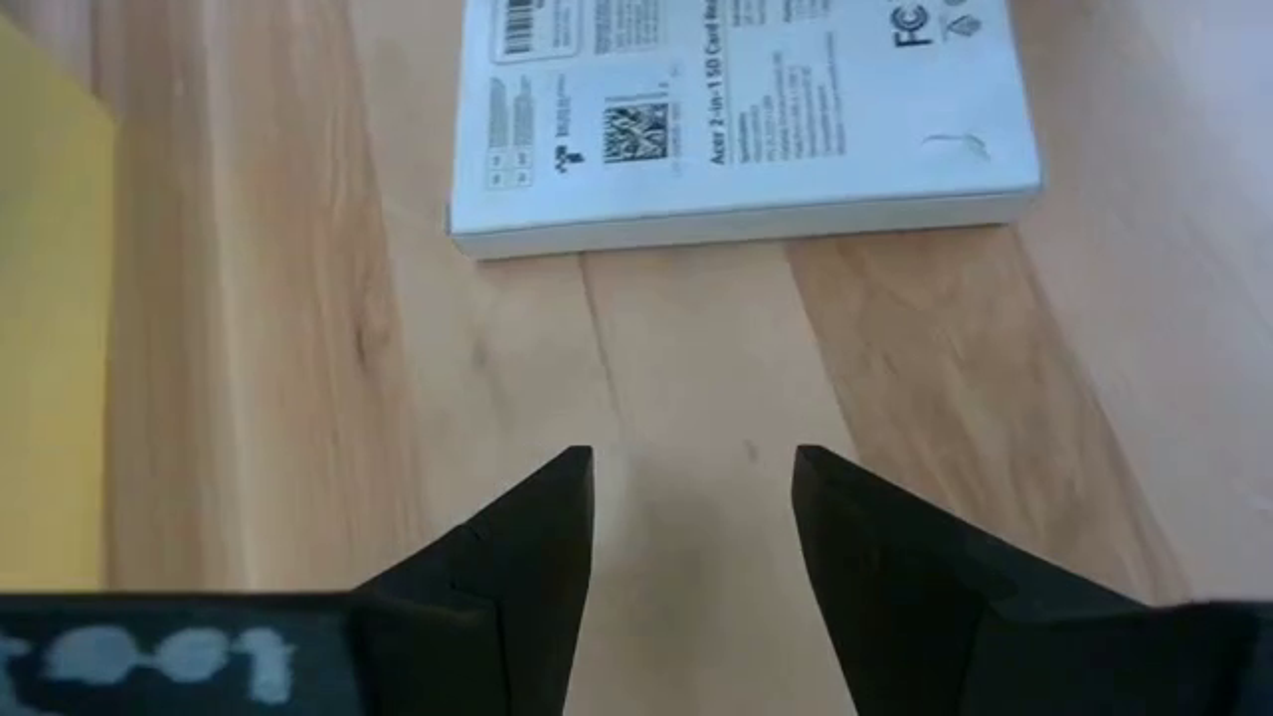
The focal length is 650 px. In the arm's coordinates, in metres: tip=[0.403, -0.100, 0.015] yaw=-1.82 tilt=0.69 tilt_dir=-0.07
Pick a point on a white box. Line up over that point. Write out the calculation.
White box: at (679, 120)
Where the gripper would land: (707, 492)
Gap right in the picture ≈ -0.002 m
Gap up in the picture ≈ 0.074 m
Picture right, in the arm's axes = (cos(yaw), sin(yaw)) = (cos(-1.82), sin(-1.82)) = (-0.247, -0.969)
Picture up, in the arm's axes = (-sin(yaw), cos(yaw)) = (0.969, -0.247)
Move = gap right × picture right + gap up × picture up = -0.002 × (-0.247, -0.969) + 0.074 × (0.969, -0.247) = (0.072, -0.016) m
Target = tip + move = (0.403, -0.100) + (0.072, -0.016) = (0.475, -0.116) m
Distance to move = √(0.072² + (-0.016)²) = 0.074 m
Already lined up (within 0.02 m)? 0.074 ≥ 0.02, so no
